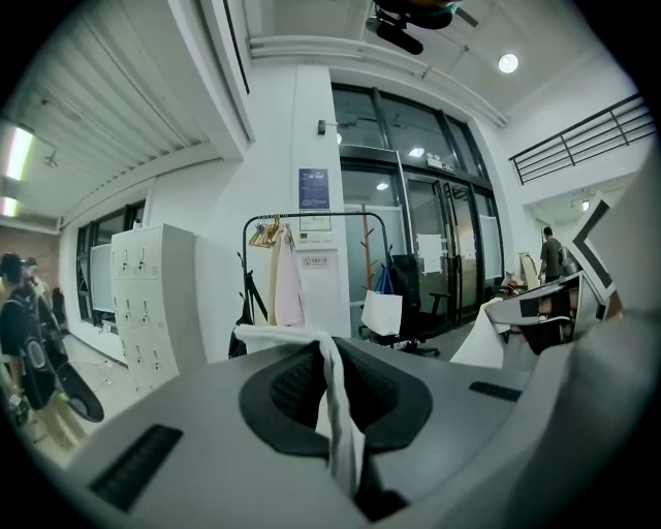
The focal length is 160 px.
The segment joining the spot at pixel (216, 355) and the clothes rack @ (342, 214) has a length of 6.1 feet.
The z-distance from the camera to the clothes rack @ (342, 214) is 3.7 feet.
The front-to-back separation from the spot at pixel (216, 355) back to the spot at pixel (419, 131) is 3.6 feet.
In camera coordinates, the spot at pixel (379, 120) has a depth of 7.1 feet.
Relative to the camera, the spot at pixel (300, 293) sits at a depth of 4.0 feet.
